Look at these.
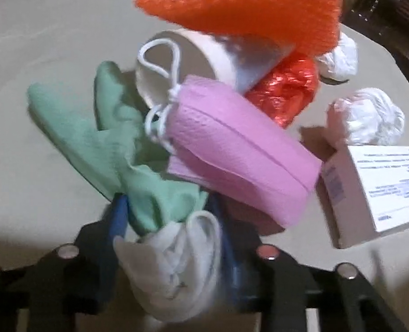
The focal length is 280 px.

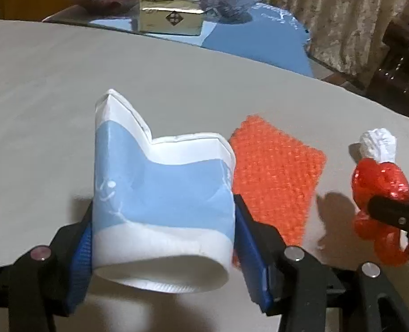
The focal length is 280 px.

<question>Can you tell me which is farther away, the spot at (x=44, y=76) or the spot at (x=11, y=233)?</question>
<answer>spot at (x=44, y=76)</answer>
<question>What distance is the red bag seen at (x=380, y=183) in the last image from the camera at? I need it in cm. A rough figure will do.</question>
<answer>19</answer>
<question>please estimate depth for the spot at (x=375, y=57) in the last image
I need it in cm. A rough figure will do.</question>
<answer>167</answer>
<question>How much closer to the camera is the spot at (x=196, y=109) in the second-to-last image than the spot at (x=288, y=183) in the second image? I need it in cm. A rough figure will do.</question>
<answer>13</answer>
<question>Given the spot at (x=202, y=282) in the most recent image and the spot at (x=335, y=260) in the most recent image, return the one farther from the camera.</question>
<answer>spot at (x=335, y=260) in the most recent image</answer>
